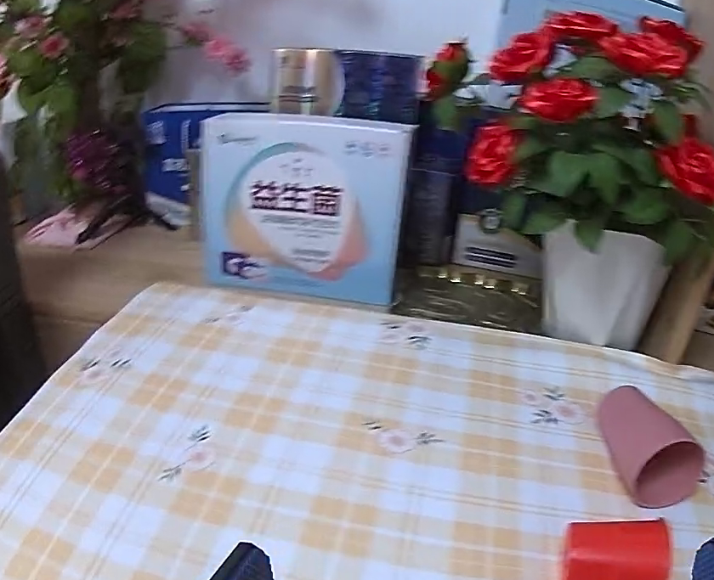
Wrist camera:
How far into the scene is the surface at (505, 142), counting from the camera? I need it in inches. approximately 19.6 inches
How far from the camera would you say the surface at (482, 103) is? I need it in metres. approximately 0.596 metres
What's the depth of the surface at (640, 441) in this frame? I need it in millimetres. approximately 352 millimetres
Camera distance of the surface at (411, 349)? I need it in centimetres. approximately 56.0 centimetres
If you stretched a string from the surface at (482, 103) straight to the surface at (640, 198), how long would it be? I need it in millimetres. approximately 240 millimetres
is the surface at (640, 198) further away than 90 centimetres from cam no
